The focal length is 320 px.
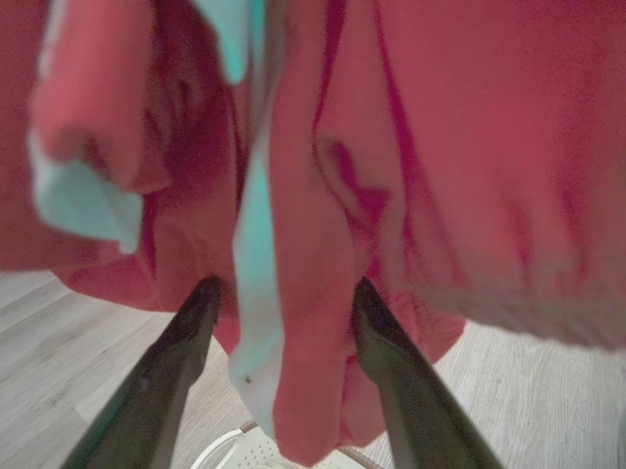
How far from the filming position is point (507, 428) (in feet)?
1.969

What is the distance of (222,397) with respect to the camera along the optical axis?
0.680 meters

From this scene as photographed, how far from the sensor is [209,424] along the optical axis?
2.059 feet

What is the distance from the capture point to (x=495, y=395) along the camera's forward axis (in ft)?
2.147

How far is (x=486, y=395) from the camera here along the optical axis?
0.655 m

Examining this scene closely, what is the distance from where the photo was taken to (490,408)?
633mm
